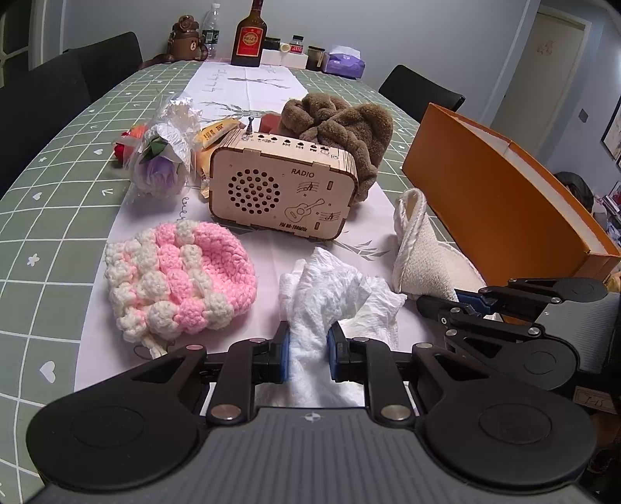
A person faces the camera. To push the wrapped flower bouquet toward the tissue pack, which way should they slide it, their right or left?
Left.
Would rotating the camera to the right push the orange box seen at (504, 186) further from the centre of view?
No.
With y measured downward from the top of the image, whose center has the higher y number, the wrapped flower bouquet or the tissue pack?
The wrapped flower bouquet.
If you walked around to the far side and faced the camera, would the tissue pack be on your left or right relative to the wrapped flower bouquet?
Left.
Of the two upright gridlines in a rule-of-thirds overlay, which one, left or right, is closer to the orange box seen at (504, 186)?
Right.
